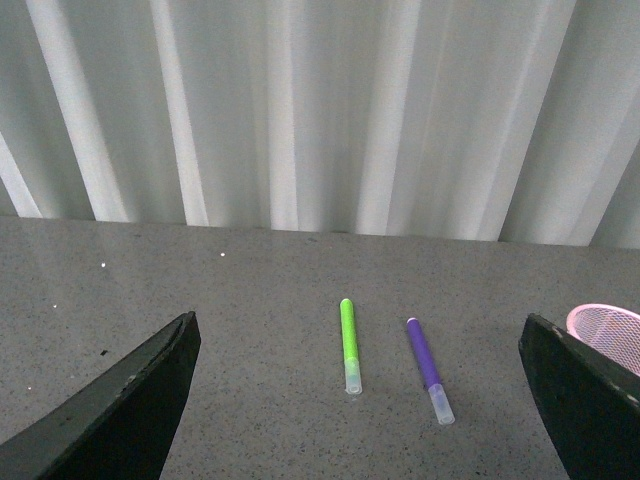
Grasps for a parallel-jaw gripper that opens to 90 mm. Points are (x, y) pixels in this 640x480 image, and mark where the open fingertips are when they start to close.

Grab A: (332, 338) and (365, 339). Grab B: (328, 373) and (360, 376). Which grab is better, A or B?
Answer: A

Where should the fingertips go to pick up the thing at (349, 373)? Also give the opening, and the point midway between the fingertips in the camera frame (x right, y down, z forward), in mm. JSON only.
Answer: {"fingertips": [[333, 343], [365, 343]], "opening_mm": 37, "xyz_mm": [34, 112, 458]}

